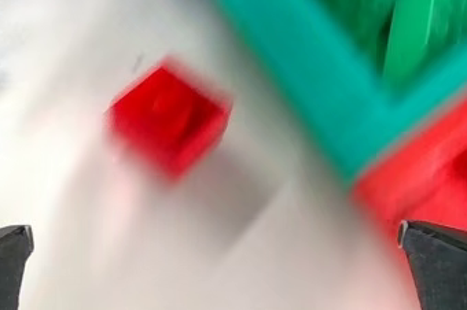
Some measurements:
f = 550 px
**Question:** Is the red block at (171, 121) more than 1.8 centimetres in width?
**Answer:** Yes.

**Question:** What's the z-distance of the red block at (171, 121) from the camera? Tell me briefly.
**Answer:** It's 19.5 centimetres away.

